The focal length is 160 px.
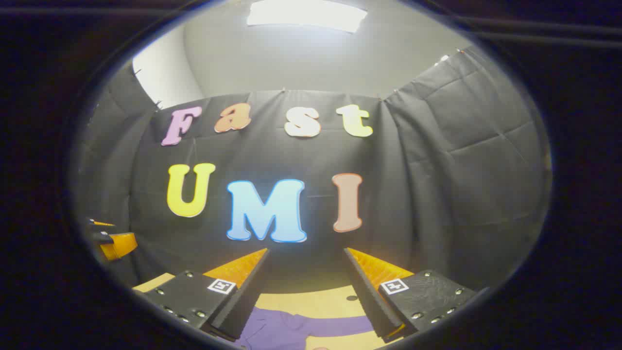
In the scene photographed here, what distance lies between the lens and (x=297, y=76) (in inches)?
43.19

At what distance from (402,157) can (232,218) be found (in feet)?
3.028

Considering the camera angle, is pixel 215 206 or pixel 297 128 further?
pixel 297 128

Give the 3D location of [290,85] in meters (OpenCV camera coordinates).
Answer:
(-0.184, -0.964, 1.171)

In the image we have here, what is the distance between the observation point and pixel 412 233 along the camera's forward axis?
2.199 ft

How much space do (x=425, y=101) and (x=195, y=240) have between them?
1.424m

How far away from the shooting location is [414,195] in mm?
676

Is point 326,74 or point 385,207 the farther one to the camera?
point 326,74

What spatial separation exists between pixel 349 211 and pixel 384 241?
0.933 ft

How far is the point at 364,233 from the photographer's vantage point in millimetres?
702

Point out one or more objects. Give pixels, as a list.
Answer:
- purple sleeve (335, 324)

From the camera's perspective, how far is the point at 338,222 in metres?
0.675

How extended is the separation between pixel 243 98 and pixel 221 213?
2.488 feet

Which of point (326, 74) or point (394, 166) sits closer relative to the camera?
point (394, 166)

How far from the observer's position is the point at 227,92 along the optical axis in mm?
985

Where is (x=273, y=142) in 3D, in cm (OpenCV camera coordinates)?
(-18.2, -19.8, 71.4)

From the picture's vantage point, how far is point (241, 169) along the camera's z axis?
670mm

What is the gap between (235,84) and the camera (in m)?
0.994
